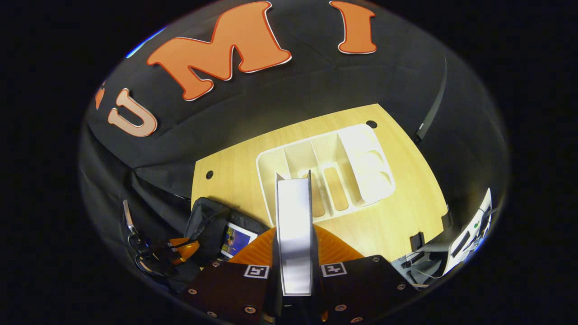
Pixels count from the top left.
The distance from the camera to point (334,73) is 38.0cm.
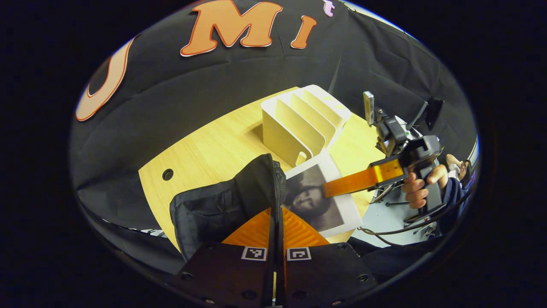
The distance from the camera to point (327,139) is 51.1cm.
